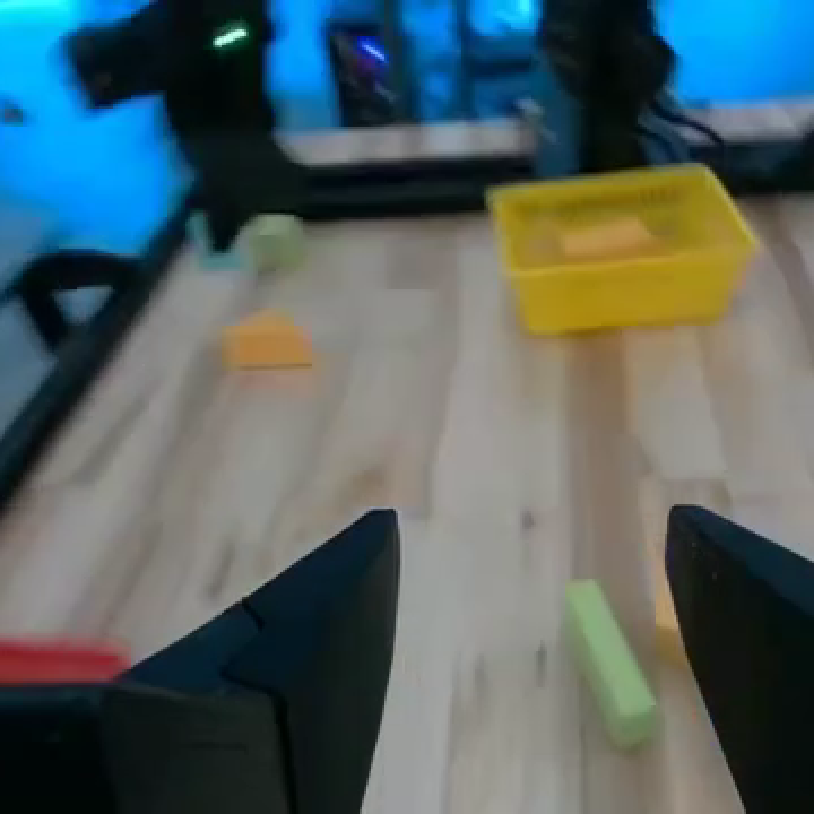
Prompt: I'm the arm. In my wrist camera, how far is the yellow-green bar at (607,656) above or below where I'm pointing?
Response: 5.2 in down

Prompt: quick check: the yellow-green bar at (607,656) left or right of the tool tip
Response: right

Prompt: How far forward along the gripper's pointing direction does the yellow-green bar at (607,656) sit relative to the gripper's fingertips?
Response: 5.5 in

